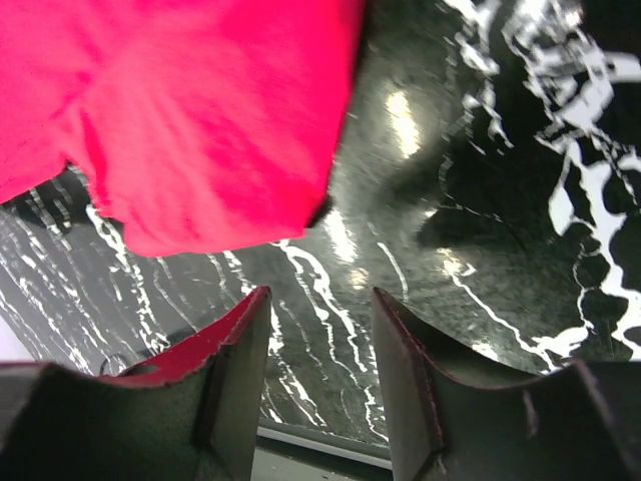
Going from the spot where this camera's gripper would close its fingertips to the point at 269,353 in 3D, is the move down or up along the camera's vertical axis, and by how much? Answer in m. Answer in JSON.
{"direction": "down", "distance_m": 0.052}

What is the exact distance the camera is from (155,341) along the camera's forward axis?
0.35 meters

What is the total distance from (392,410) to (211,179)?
0.14 metres

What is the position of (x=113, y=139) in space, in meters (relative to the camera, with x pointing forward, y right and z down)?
(0.229, -0.124, -0.062)

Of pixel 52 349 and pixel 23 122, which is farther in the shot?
pixel 52 349

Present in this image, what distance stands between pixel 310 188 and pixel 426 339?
3.73 inches

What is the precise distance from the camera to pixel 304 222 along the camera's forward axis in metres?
0.17

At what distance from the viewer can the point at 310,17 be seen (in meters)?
0.13

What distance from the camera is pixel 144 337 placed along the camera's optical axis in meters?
0.36

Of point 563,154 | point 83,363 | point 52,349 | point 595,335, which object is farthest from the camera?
point 52,349

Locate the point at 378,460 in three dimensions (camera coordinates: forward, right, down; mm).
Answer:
(259, 36, 143)

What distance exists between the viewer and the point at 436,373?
70mm

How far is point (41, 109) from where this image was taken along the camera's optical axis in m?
0.26

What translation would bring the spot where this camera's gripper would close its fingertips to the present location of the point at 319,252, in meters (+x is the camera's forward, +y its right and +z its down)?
(0.041, 0.000, -0.016)

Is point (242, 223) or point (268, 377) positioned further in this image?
point (268, 377)

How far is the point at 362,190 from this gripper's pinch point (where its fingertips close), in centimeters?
4.6

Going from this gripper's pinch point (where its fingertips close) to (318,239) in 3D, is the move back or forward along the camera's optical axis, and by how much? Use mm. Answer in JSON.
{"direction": "forward", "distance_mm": 37}

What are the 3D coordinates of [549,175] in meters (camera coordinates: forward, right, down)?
(0.121, 0.070, -0.022)

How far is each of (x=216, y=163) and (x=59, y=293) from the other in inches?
14.04

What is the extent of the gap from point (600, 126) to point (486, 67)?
3.6 cm

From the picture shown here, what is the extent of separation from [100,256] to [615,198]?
348mm

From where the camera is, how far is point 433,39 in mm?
120

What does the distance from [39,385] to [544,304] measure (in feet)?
0.50

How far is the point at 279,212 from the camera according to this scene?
7.05 inches

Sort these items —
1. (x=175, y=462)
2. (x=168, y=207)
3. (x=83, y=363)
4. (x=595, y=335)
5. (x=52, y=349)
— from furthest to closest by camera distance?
(x=52, y=349) → (x=83, y=363) → (x=168, y=207) → (x=595, y=335) → (x=175, y=462)

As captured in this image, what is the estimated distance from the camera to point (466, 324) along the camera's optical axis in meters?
0.17

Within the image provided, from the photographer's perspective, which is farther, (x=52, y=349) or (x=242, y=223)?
(x=52, y=349)
